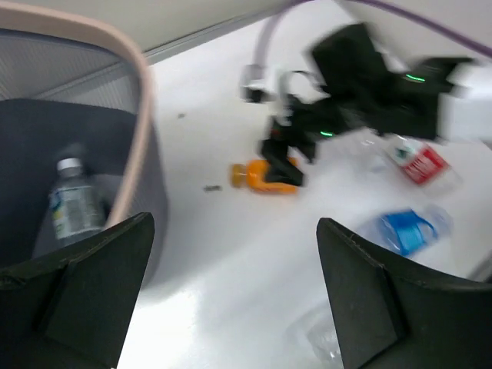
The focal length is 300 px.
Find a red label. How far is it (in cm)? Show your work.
Location: (427, 164)
Endpoints: (411, 178), (438, 155)
Span in the image = sqrt((438 - 411)^2 + (178 - 155)^2) = 35 px
True span ≈ 6.2 cm
Distance = focal length * true span / span in the image = 300 * 6.2 / 35 = 53.1 cm
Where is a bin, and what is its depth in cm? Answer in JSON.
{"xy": [75, 88], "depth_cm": 34.2}
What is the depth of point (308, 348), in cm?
46.1
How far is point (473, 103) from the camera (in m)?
0.26
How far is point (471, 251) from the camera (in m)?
0.55
